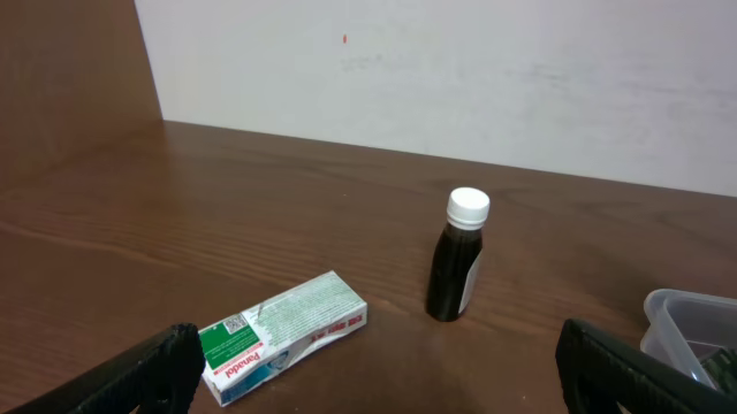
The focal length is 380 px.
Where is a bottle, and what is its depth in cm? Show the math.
Position in the image: (454, 270)
Opposite edges: (436, 250), (480, 259)
Apparent size = √((480 − 436)² + (259 − 250)²) = 45 px
Real size ≈ 3.4 cm
Distance = focal length × real size ÷ apparent size = 380 × 3.4 ÷ 45 = 28.7 cm
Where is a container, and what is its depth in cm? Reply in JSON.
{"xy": [692, 317], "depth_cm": 21.6}
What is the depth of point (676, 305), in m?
0.21
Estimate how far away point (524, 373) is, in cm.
28.1
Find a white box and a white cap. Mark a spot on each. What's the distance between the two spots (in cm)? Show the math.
White box: pixel (259, 340), depth ≈ 25.5 cm
White cap: pixel (469, 199), depth ≈ 27.2 cm
Offset in the image plane ≈ 17.7 cm
Depth offset = 27.2 − 25.5 = 1.7 cm
Total distance = √(offset in the image plane² + depth offset²) = √(17.7² + 1.7²) = 17.8 cm
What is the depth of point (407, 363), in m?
0.28
